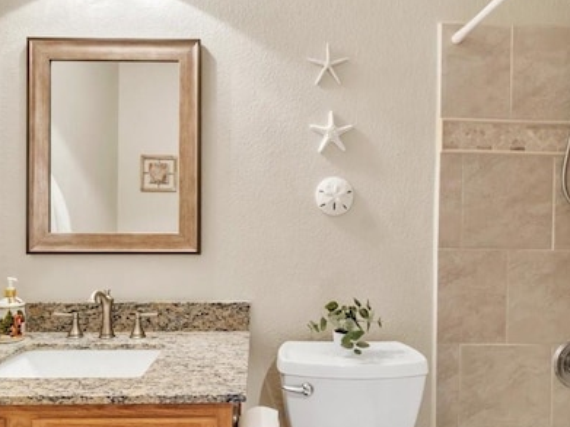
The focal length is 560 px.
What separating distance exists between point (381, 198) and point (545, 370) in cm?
83

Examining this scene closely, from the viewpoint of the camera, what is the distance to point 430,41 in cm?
202

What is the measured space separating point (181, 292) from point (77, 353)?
404mm

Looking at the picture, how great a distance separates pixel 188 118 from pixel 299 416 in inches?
41.2

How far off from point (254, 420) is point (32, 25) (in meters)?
1.54

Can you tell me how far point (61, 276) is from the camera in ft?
6.34

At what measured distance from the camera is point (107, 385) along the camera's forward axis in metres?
1.20

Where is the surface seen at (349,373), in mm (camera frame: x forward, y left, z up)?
(1641, -190, -475)

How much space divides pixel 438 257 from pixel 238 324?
0.73 metres

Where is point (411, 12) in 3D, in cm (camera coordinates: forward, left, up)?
(203, -44, 70)

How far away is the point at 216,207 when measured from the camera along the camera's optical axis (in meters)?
1.97

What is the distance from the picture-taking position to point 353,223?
1.98m

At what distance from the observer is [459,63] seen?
2.00 meters

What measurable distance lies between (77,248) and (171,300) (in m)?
0.37

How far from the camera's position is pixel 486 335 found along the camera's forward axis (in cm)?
195

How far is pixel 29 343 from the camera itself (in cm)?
170

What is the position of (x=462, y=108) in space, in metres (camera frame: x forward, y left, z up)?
(1.99, -0.62, 0.36)

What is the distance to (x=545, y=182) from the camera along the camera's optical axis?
1994mm
